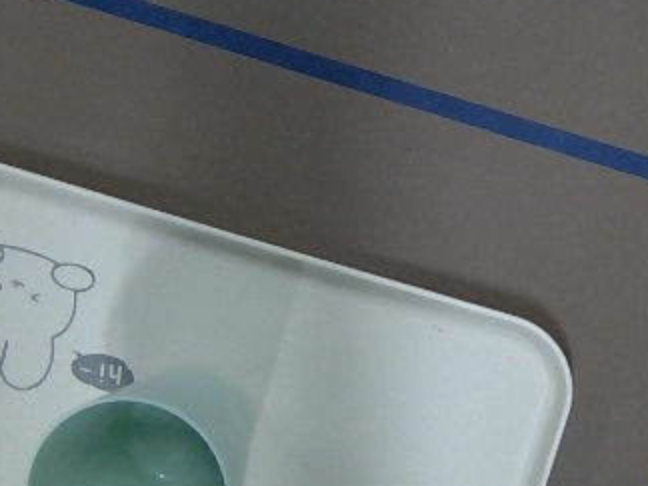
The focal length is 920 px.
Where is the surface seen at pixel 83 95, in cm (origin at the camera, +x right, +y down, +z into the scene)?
(-10.3, -6.4, 41.1)

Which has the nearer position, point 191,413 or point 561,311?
point 561,311

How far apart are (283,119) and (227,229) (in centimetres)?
5.4

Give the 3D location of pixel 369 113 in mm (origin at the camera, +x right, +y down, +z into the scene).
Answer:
(19, -56, 394)

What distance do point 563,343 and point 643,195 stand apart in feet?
0.24

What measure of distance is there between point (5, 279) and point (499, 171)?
221mm

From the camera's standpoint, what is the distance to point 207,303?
413 mm

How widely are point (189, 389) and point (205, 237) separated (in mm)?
68

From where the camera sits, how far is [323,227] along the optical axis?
0.40 meters

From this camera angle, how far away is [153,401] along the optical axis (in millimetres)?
423

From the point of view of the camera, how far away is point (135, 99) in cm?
40.8

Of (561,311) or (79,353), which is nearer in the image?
(561,311)

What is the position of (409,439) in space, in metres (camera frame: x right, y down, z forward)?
(0.038, 0.086, 0.408)

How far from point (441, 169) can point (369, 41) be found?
0.06 meters

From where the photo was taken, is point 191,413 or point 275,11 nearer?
point 275,11

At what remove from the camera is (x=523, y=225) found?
1.281ft

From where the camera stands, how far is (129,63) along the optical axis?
0.41 meters

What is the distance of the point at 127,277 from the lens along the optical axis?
0.42 metres

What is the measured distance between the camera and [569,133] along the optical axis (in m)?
0.38

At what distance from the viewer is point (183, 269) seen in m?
0.41

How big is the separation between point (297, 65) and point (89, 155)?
3.90 inches
